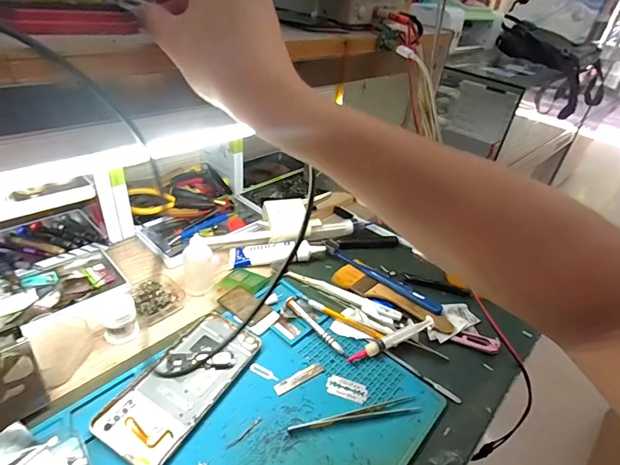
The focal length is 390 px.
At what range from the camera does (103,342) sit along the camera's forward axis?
0.421 m

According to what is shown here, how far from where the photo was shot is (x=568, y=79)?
1316 millimetres

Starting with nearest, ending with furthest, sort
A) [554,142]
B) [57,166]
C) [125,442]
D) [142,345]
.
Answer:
1. [125,442]
2. [142,345]
3. [57,166]
4. [554,142]

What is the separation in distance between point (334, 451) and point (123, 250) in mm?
384

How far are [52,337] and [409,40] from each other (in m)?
0.524

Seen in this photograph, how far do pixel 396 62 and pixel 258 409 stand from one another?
0.416 m

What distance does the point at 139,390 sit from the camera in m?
0.367

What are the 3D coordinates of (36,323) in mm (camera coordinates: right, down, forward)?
(-280, 94, 397)

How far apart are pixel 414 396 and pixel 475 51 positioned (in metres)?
1.345

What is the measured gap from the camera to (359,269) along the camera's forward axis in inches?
21.85

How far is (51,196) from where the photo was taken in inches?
18.90

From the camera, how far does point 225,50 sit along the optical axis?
0.712ft

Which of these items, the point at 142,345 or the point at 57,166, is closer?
the point at 142,345

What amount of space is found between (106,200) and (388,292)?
1.294 ft

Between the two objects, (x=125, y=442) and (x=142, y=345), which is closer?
(x=125, y=442)

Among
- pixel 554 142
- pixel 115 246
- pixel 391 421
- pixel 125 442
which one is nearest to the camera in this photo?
pixel 125 442

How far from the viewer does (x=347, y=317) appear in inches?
18.57

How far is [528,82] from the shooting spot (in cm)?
131.1

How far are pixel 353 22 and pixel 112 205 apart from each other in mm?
390

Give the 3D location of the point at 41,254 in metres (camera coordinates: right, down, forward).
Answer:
(-0.342, 0.029, 0.493)

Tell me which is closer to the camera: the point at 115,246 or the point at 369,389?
the point at 369,389

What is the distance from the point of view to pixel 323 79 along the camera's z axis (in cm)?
42.7

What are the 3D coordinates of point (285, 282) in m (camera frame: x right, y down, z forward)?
(-0.033, 0.067, 0.519)
